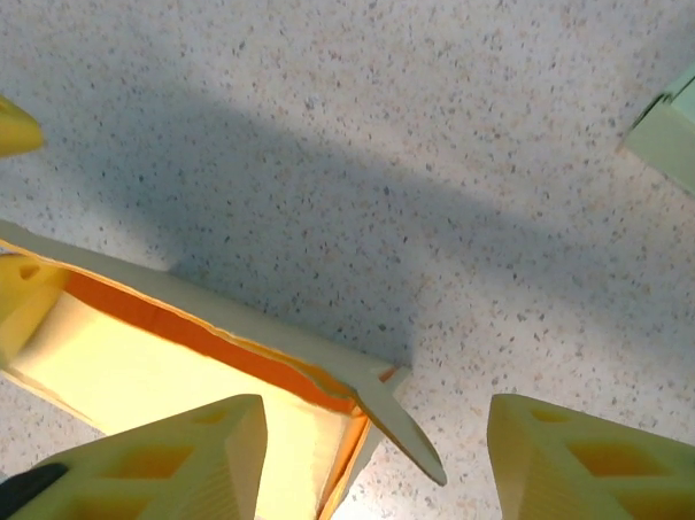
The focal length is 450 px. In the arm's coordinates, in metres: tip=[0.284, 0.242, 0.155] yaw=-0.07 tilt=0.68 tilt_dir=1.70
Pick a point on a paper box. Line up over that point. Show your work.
Paper box: pixel (682, 134)
Where the gripper would land: (419, 372)
Offset right in the image ≈ 0.122 m
Offset up in the image ≈ 0.104 m
Image right, in the arm's axes = (cos(yaw), sin(yaw)) = (cos(-0.07), sin(-0.07)) = (0.998, -0.070)
Image up, in the arm's axes = (-sin(yaw), cos(yaw)) = (0.070, 0.998)
Move = offset right × image right + offset up × image up = 0.122 × (0.998, -0.070) + 0.104 × (0.070, 0.998) = (0.129, 0.095) m
New position = tip + move = (0.284, 0.242) + (0.129, 0.095) = (0.413, 0.337) m
Distance to move = √(0.129² + 0.095²) = 0.160 m
Already lined up (within 0.02 m)? 0.160 ≥ 0.02, so no
